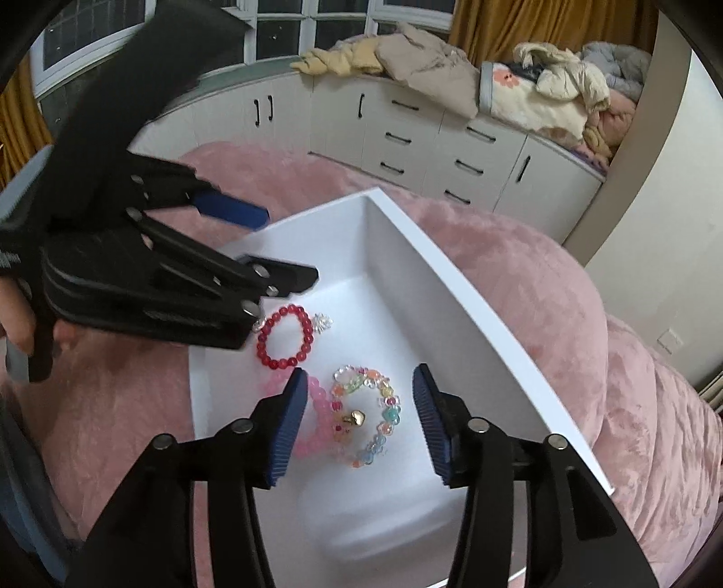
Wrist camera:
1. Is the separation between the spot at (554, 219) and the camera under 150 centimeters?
Yes.
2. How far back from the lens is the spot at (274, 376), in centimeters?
24.4 centimeters.
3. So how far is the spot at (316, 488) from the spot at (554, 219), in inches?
50.7 inches.
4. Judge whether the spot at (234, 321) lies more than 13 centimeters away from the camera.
No.
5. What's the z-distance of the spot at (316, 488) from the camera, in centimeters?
17.9 centimeters.
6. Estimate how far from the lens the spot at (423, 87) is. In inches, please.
32.3 inches.
